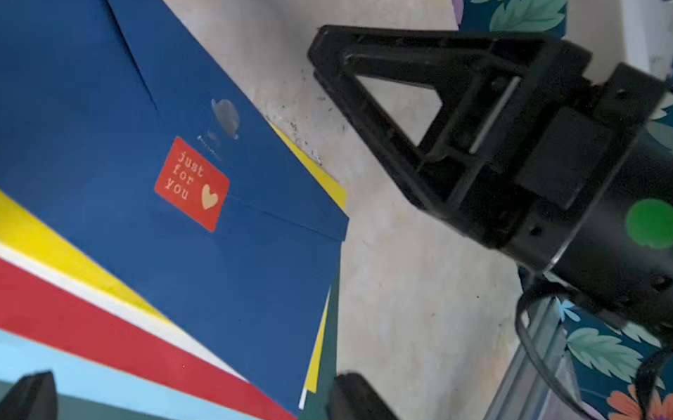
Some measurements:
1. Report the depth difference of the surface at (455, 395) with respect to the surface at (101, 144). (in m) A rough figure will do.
About 0.27 meters
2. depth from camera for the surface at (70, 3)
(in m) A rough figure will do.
About 0.15 meters
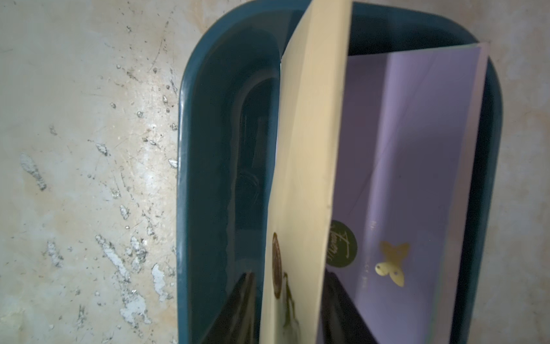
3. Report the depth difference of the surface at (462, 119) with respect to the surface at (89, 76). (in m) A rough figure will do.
About -0.05 meters
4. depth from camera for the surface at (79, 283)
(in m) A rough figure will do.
About 0.18 meters
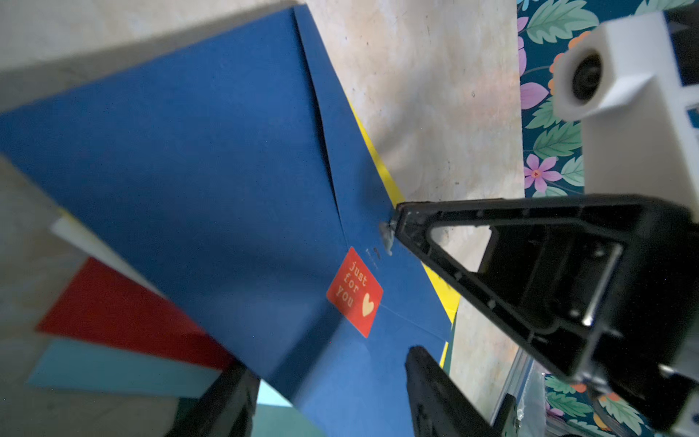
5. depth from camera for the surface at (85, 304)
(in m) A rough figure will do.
About 0.07 meters
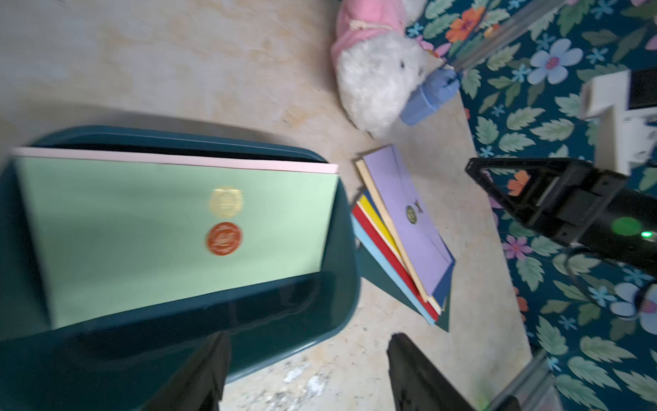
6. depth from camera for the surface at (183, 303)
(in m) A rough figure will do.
About 0.20 meters
